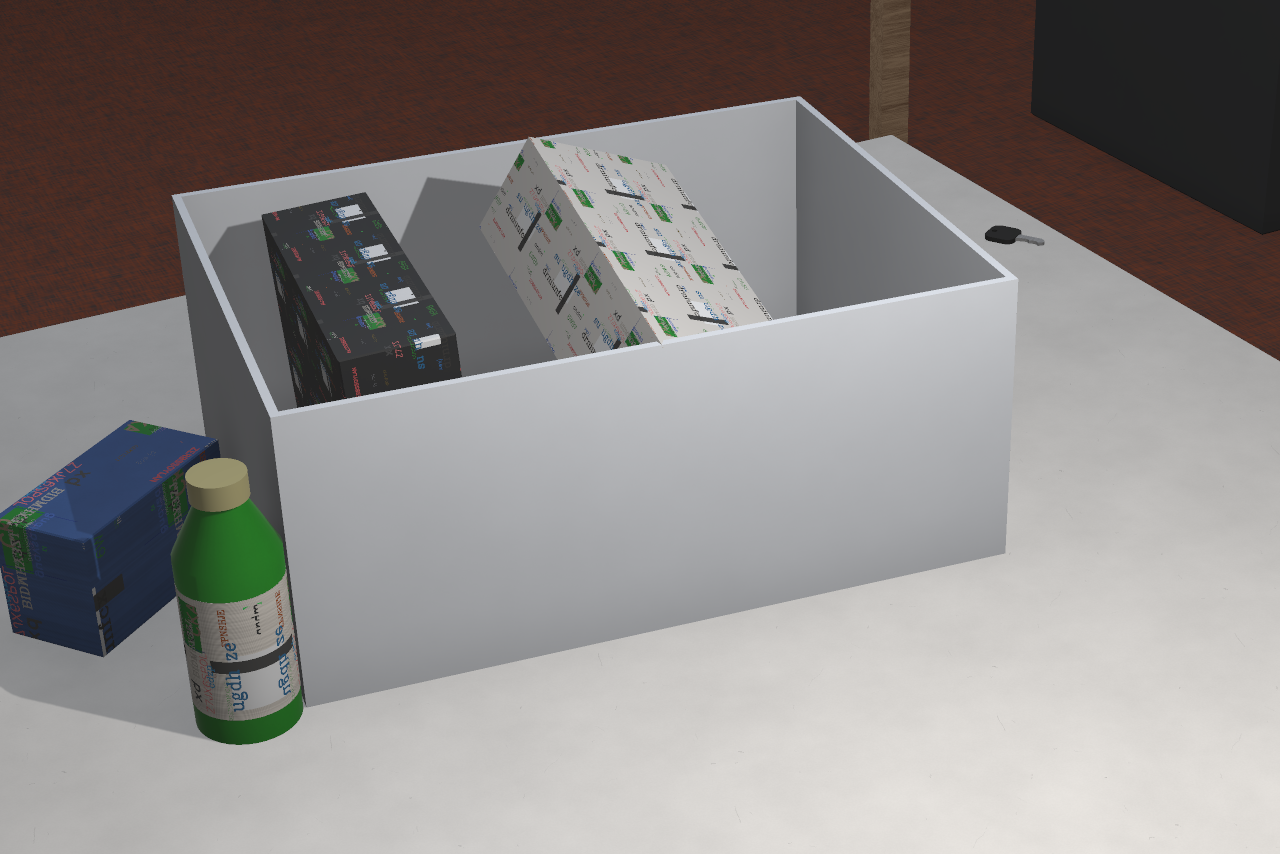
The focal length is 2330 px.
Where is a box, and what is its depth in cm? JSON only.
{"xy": [611, 252], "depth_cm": 122.6}
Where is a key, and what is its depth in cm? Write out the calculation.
Position in the image: (1010, 236)
Edges: (987, 231), (1043, 243)
Apparent size = √((1043 − 987)² + (243 − 231)²) = 57 px
Real size ≈ 4.1 cm
Distance from the camera = focal length × real size ÷ apparent size = 2330 × 4.1 ÷ 57 = 167.6 cm
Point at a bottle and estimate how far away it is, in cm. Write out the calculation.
Position in the image: (235, 610)
Edges: (214, 459), (252, 743)
Apparent size = √((252 − 214)² + (743 − 459)²) = 287 px
Real size ≈ 14.8 cm
Distance from the camera = focal length × real size ÷ apparent size = 2330 × 14.8 ÷ 287 = 120.2 cm
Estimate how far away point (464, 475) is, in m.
1.170
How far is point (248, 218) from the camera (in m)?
1.387
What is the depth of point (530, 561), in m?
1.206
